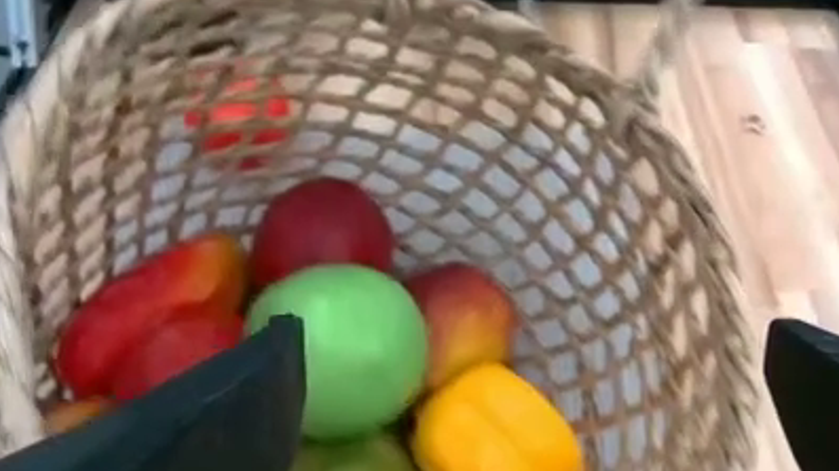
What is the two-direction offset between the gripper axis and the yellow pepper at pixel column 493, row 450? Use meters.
left by 0.006 meters / down by 0.146 meters
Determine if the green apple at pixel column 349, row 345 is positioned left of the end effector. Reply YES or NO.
YES
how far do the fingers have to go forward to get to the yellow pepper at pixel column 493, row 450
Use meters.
0.156 meters
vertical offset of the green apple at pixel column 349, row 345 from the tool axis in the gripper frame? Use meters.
down by 0.093 meters
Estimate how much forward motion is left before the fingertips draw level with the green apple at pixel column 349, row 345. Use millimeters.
157 millimeters
